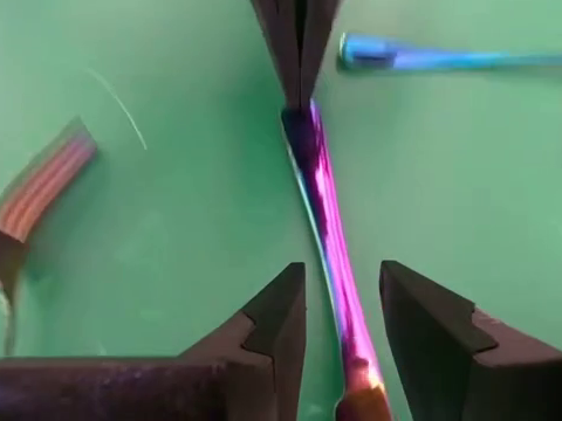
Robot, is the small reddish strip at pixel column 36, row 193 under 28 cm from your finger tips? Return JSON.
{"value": true}
